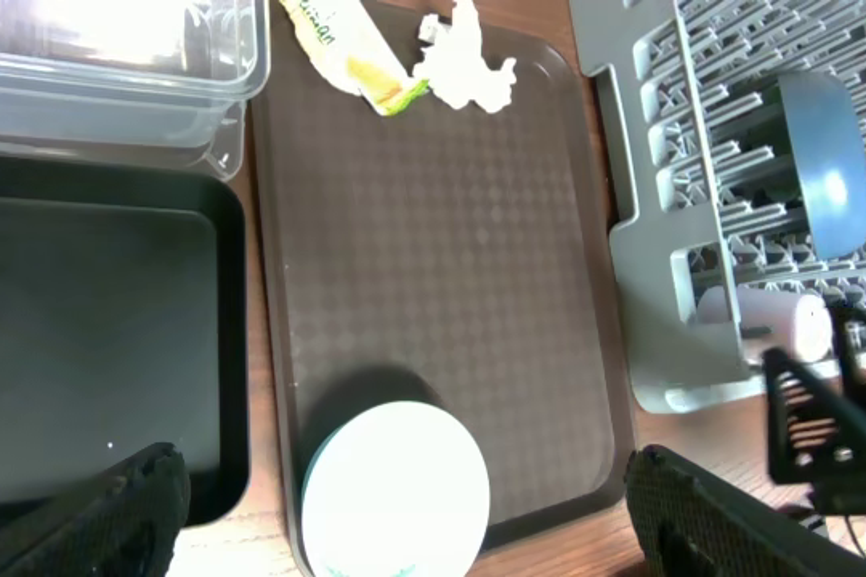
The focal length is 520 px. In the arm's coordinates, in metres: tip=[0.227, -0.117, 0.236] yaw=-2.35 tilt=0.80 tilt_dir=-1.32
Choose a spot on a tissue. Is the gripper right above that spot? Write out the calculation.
Tissue: pixel (461, 79)
Where the gripper would land: (213, 419)
Gap right in the picture ≈ 0.157 m
Gap up in the picture ≈ 0.255 m
Picture right, in the arm's axes = (cos(yaw), sin(yaw)) = (cos(-2.35), sin(-2.35)) = (-0.703, -0.711)
Picture up, in the arm's axes = (-sin(yaw), cos(yaw)) = (0.711, -0.703)
Move = gap right × picture right + gap up × picture up = 0.157 × (-0.703, -0.711) + 0.255 × (0.711, -0.703) = (0.071, -0.291) m
Target = tip + move = (0.227, -0.117) + (0.071, -0.291) = (0.298, -0.408) m
Length of the move = √(0.071² + (-0.291)²) = 0.300 m
Lined up (within 0.02 m)? 0.300 ≥ 0.02, so no
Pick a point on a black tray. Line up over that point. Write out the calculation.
Black tray: pixel (443, 286)
Where the gripper would land: (213, 419)
Gap right in the picture ≈ 0.155 m
Gap up in the picture ≈ 0.095 m
Picture right, in the arm's axes = (cos(yaw), sin(yaw)) = (cos(-2.35), sin(-2.35)) = (-0.703, -0.711)
Picture up, in the arm's axes = (-sin(yaw), cos(yaw)) = (0.711, -0.703)
Move = gap right × picture right + gap up × picture up = 0.155 × (-0.703, -0.711) + 0.095 × (0.711, -0.703) = (-0.041, -0.177) m
Target = tip + move = (0.227, -0.117) + (-0.041, -0.177) = (0.186, -0.294) m
Length of the move = √((-0.041)² + (-0.177)²) = 0.182 m
Lined up to begin with (within 0.02 m)? 0.182 ≥ 0.02, so no
